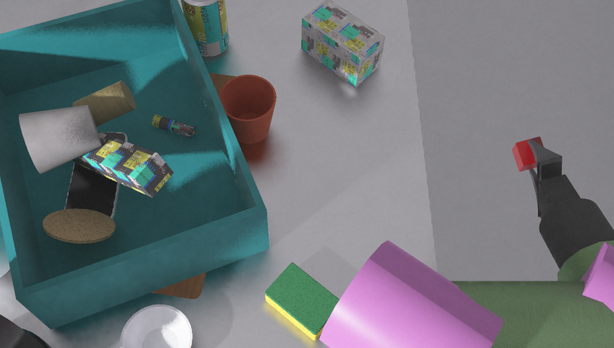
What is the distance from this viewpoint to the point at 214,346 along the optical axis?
81.4 centimetres

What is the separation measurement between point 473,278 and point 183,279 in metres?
1.124

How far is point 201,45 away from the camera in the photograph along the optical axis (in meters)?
1.019

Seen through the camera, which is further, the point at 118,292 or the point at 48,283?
the point at 118,292

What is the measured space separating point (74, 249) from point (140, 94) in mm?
268

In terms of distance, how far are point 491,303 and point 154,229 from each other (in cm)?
51.2

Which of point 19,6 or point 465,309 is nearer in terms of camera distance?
point 465,309

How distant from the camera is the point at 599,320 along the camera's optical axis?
0.542 m

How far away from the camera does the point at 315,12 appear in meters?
1.004

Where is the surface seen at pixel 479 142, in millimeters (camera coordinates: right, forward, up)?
(540, 1998, 99)

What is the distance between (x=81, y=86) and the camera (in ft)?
3.304

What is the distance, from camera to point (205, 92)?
91.1 centimetres

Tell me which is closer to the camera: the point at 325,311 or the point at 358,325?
the point at 358,325

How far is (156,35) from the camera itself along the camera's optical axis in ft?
3.322

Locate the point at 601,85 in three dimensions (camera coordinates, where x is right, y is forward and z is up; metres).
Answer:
(0.978, 2.122, 0.295)

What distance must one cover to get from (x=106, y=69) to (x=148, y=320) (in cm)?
42.9

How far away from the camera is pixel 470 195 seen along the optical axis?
1904mm
